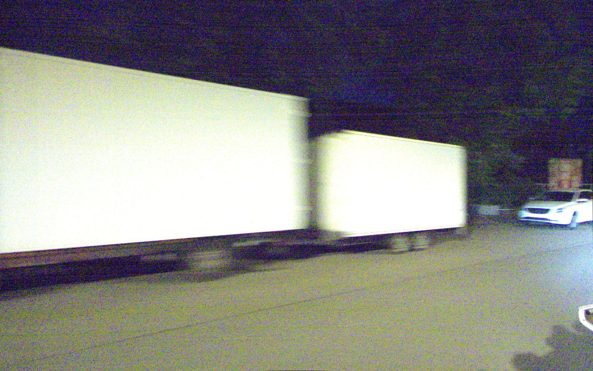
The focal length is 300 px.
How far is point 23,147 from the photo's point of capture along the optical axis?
12.5 feet

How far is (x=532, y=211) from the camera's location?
1302 centimetres

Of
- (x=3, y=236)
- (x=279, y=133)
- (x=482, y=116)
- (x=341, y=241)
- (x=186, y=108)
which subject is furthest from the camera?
(x=482, y=116)

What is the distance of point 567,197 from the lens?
1298 cm

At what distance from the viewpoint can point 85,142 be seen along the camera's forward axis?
163 inches

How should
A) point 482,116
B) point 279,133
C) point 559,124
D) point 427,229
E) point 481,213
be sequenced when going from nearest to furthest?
point 279,133
point 427,229
point 482,116
point 481,213
point 559,124

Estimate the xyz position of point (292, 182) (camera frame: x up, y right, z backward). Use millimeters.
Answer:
(103, -117, -5781)

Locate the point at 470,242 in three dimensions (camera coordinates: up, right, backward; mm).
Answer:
(-1504, 4939, -8723)

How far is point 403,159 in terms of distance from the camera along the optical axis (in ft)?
24.2

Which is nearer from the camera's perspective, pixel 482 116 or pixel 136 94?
pixel 136 94

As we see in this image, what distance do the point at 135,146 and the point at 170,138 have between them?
51cm

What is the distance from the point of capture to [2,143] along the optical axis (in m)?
3.72

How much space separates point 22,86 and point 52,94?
0.30 m

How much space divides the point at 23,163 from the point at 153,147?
1503 mm

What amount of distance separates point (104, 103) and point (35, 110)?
757 millimetres

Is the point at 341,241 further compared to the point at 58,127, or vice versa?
the point at 341,241

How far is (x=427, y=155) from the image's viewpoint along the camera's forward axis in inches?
309

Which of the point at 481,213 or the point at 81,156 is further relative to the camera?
the point at 481,213

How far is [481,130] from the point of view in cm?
1619

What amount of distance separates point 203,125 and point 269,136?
1.16 m

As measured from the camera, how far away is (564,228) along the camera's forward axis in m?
11.9

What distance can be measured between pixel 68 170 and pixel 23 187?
52 centimetres

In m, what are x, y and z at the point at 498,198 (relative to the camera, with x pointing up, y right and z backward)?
(-0.66, 12.20, -18.57)
